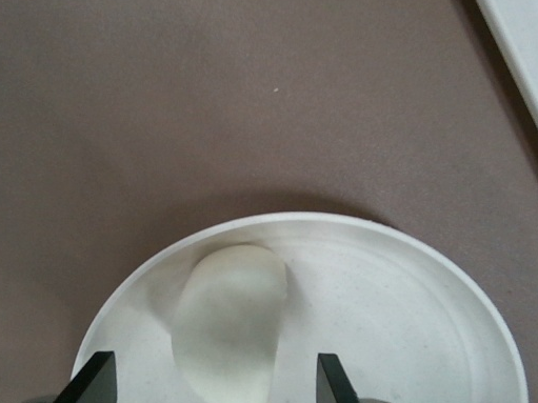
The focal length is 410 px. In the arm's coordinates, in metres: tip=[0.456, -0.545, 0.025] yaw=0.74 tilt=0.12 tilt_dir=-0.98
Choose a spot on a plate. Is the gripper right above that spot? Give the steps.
Plate: at (423, 344)
Spot straight below the gripper: (215, 382)
Gap right in the image ~ 0.093 m
Gap up in the image ~ 0.003 m
Image right, in the arm's axes = (cos(yaw), sin(yaw)) = (cos(0.74), sin(0.74)) = (0.738, 0.674)
Image up, in the arm's axes = (-sin(yaw), cos(yaw)) = (-0.674, 0.738)
Move = gap right * image right + gap up * image up = 0.093 * (0.738, 0.674) + 0.003 * (-0.674, 0.738) = (0.067, 0.065) m
New position = tip + move = (0.456, -0.545) + (0.067, 0.065) = (0.523, -0.480) m
Distance to move = sqrt(0.067**2 + 0.065**2) = 0.093 m
Lined up (within 0.02 m)? 0.093 >= 0.02, so no
